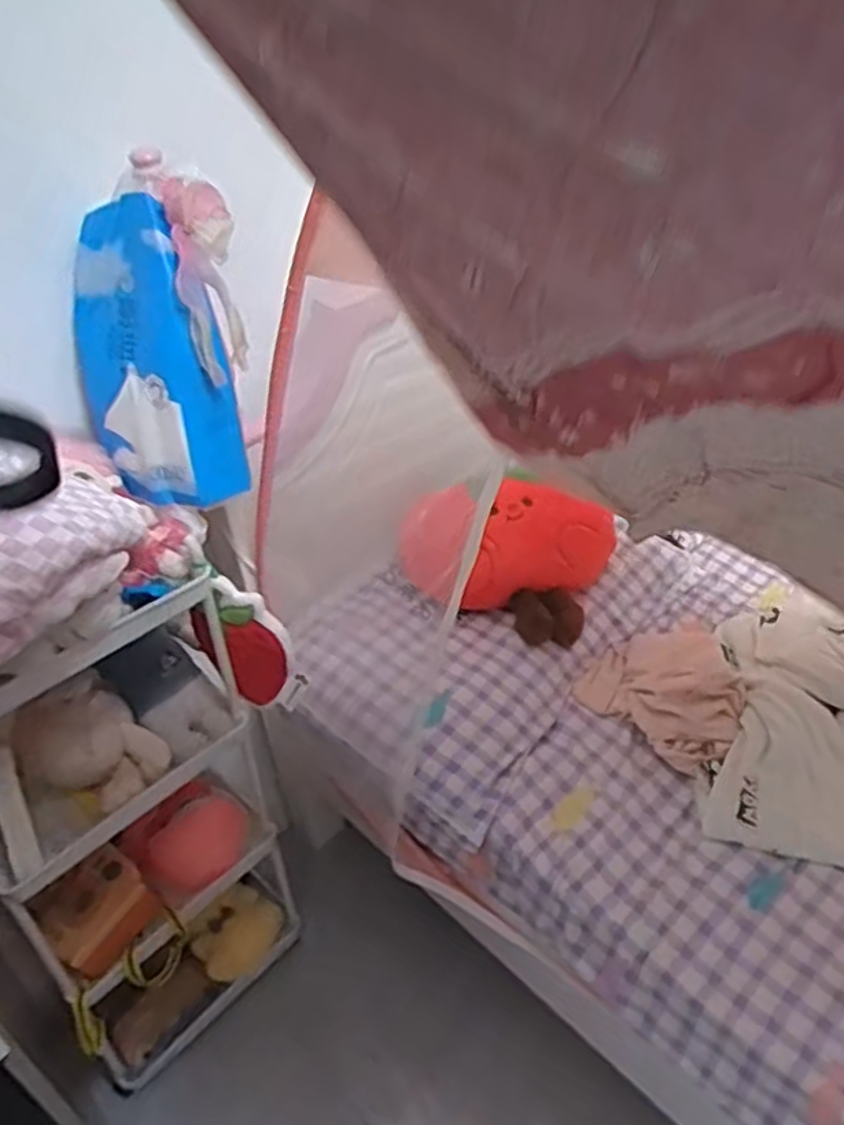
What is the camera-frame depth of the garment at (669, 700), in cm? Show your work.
Edges: (595, 661), (727, 754)
Actual size across the view ≈ 26.0 cm
Size in pixels = sqrt((727 - 595)^2 + (754 - 661)^2) = 161 px
Focal length ≈ 820 px
Distance from the camera = focal length * actual size / size in pixels = 820 * 26.0 / 161 = 132.4 cm
